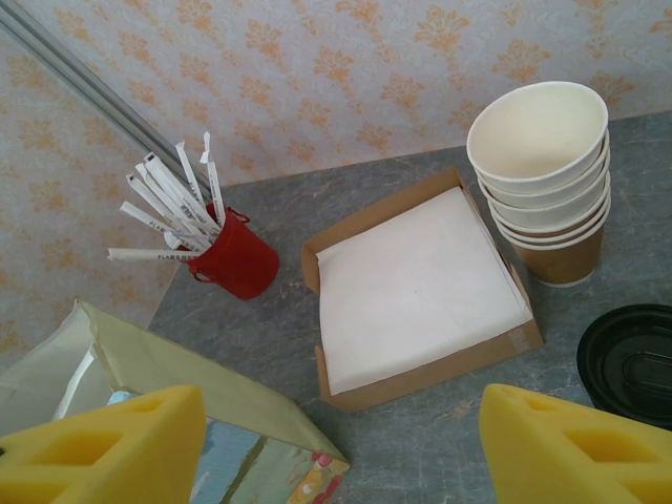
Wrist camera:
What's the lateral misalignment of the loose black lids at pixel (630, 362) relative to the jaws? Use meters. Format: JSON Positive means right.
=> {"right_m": 0.210}
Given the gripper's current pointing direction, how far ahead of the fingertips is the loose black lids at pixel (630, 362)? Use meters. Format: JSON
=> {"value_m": 0.160}
